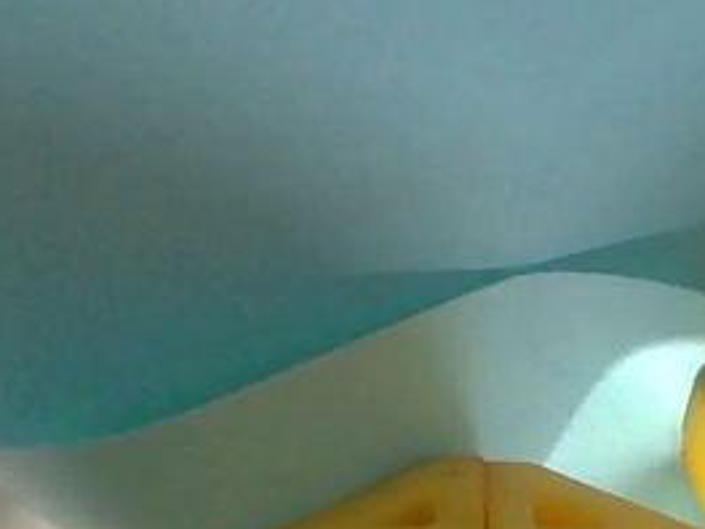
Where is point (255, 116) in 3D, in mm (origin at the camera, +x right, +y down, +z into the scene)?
(-7, -11, 79)

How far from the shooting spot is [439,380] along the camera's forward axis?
93mm

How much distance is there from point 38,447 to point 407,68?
4.0cm

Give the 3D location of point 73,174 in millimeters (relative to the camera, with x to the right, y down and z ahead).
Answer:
(-19, -6, 74)

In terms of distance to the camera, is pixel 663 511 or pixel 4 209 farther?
pixel 663 511

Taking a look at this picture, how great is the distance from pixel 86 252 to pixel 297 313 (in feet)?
0.058

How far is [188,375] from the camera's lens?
0.270 ft

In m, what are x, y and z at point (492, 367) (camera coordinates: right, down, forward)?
(0.013, 0.009, 0.095)

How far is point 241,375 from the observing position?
3.32 inches

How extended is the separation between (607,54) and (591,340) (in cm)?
2.7

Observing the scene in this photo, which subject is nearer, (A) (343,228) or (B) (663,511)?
(A) (343,228)

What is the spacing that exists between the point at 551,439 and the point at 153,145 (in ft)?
0.158

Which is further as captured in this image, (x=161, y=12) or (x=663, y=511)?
(x=663, y=511)

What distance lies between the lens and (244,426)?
8.5cm

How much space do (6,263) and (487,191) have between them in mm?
40

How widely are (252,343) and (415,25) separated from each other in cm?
2.9

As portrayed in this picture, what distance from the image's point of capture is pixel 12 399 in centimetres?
7.6

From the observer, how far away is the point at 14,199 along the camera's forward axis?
0.238 ft

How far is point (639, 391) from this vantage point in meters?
0.104

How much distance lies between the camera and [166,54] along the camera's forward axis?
2.94 inches

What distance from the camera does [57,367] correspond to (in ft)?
0.253
